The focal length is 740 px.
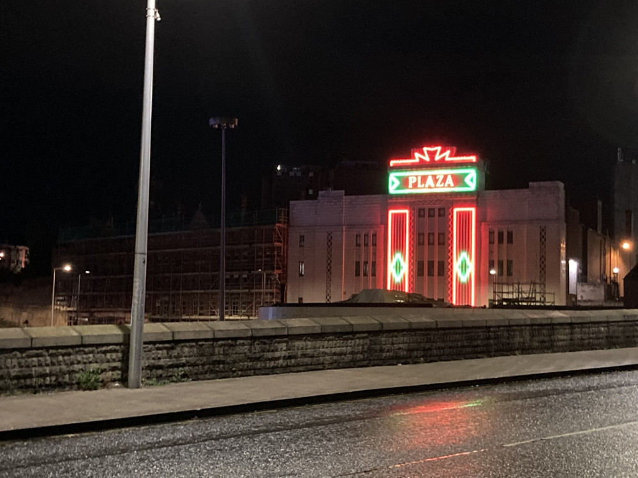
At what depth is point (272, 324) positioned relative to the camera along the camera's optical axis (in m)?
15.6

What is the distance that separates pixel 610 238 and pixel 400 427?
249 ft

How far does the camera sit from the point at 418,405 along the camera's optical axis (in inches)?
493

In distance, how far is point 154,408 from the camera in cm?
1116

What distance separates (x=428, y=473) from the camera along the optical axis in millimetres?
7375

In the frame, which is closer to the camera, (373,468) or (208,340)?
(373,468)

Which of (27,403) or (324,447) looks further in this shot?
(27,403)

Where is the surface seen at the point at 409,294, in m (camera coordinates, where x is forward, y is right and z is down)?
(50.72, 6.23, 3.83)

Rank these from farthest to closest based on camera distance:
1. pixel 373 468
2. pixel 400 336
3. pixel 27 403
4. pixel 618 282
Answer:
pixel 618 282 > pixel 400 336 > pixel 27 403 > pixel 373 468

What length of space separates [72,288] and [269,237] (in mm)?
26262

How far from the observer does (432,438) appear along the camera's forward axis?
30.9ft

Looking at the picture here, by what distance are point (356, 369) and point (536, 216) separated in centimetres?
4155

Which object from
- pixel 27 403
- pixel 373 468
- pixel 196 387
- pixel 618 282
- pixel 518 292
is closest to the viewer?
pixel 373 468

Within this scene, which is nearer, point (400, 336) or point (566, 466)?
point (566, 466)

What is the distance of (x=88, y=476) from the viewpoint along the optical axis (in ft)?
24.1

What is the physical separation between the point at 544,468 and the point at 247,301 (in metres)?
57.2

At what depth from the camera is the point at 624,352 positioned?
79.3 feet

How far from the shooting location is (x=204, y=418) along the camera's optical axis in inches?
438

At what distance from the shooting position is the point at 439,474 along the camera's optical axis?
24.1 feet

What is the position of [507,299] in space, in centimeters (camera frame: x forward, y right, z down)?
(5241, 1336, 432)

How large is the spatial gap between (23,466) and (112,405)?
139 inches

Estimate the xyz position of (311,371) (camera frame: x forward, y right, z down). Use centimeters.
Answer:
(1617, -17, 291)

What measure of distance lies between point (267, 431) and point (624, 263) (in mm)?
76110
